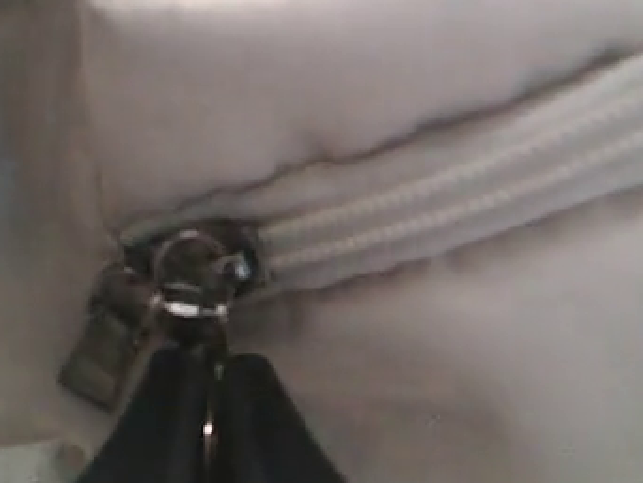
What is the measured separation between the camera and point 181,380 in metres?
0.11

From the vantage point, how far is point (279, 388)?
0.11 meters

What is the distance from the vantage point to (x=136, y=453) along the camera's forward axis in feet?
0.29

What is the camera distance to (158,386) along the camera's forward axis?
0.10 meters

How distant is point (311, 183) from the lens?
128 millimetres

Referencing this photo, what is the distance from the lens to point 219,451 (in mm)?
100

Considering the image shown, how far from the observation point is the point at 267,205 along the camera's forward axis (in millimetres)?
128
